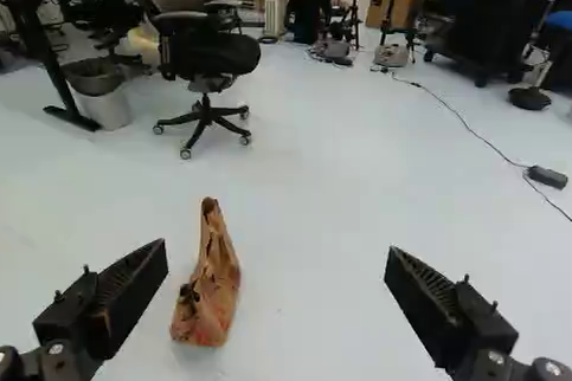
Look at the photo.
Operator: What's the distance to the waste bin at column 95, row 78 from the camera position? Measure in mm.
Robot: 1704 mm.
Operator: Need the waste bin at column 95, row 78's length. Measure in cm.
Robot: I'd put the waste bin at column 95, row 78 at 49.6 cm.
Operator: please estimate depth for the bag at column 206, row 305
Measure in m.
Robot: Roughly 0.830 m.
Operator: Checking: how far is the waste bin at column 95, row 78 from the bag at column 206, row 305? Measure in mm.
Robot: About 1609 mm.
